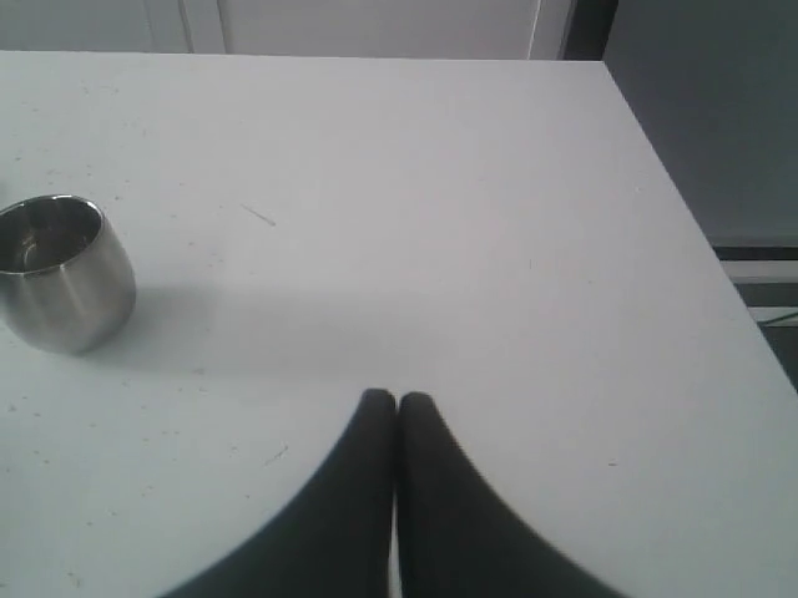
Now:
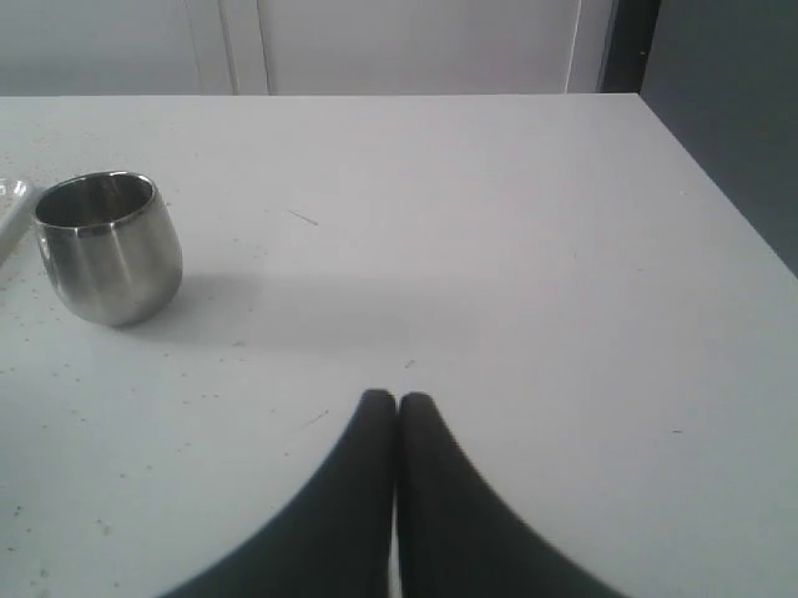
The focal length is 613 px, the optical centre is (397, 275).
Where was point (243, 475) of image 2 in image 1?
[208, 520]
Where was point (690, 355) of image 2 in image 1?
[630, 381]
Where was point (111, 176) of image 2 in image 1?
[54, 199]
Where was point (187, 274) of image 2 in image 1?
[141, 291]
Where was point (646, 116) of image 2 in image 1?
[606, 94]
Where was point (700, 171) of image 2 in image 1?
[654, 164]
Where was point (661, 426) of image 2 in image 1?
[600, 459]
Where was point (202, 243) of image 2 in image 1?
[155, 248]
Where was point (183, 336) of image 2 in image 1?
[141, 362]
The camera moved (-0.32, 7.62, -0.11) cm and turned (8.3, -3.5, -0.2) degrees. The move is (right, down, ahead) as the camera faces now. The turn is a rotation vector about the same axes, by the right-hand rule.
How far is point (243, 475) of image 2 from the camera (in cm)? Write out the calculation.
Same point in image 1: (208, 520)
Lens distortion: small
Corrected for the turn = (208, 520) rotated by (-8.3, 3.5, 0.2) degrees = (235, 624)
Parallax in y = 624 − 475 = 149 px
Pixels from centre = 624 − 275 = 349 px
Depth = (focal length × move down − pixels from centre × move ahead) ÷ parallax = (613 × 7.62 − 349 × (-0.11)) ÷ 149 = (4671.06 − (-38.39)) ÷ 149 = 4709.45 ÷ 149 = 31.6 cm
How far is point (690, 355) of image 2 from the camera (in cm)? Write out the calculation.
Same point in image 1: (630, 381)
Lens distortion: small
Corrected for the turn = (630, 381) rotated by (-8.3, 3.5, 0.2) degrees = (683, 481)
Parallax in y = 481 − 355 = 126 px
Pixels from centre = 481 − 275 = 206 px
Depth = (focal length × move down − pixels from centre × move ahead) ÷ parallax = (613 × 7.62 − 206 × (-0.11)) ÷ 126 = (4671.06 − (-22.66)) ÷ 126 = 4693.72 ÷ 126 = 37.3 cm
